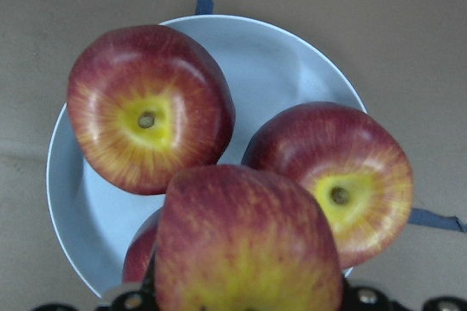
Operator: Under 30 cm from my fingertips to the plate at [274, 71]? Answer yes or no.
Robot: Yes
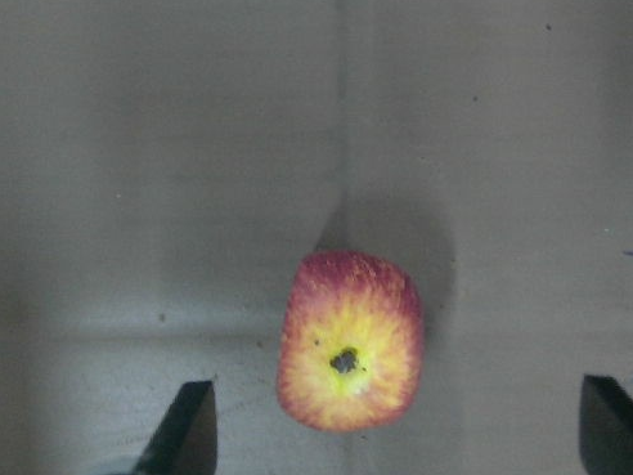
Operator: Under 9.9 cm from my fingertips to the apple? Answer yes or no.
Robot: Yes
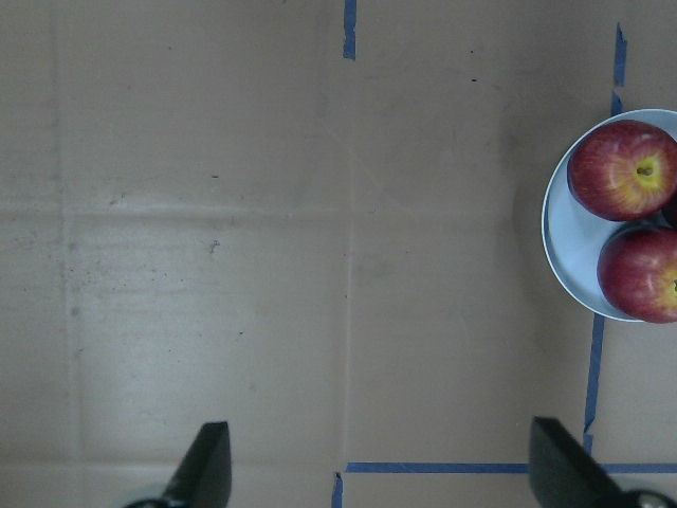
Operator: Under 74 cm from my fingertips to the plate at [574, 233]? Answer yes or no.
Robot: Yes
